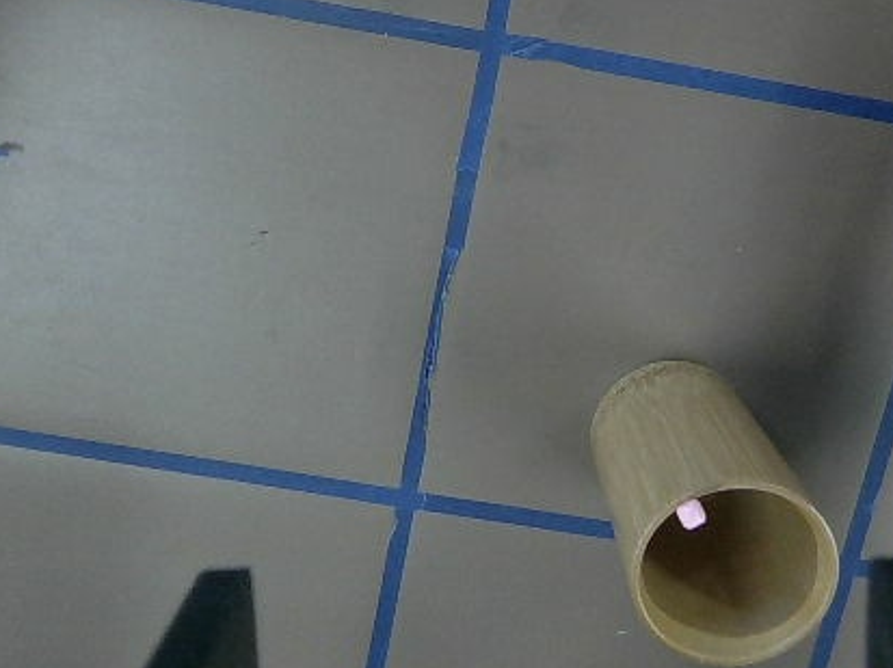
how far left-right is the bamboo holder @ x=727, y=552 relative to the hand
101 mm to the right
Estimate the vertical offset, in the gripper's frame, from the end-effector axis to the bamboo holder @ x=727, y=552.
127 mm down
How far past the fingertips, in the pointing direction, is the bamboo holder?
Around 291 mm
